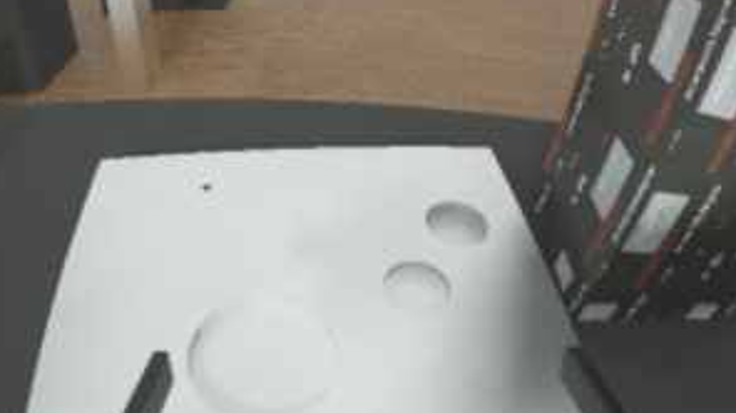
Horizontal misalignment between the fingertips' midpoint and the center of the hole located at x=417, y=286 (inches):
2.5
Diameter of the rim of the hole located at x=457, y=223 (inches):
1.1
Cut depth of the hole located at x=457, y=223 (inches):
0.3
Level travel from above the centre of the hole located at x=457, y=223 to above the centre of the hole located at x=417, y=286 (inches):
1.7
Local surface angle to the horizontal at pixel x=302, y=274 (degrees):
0
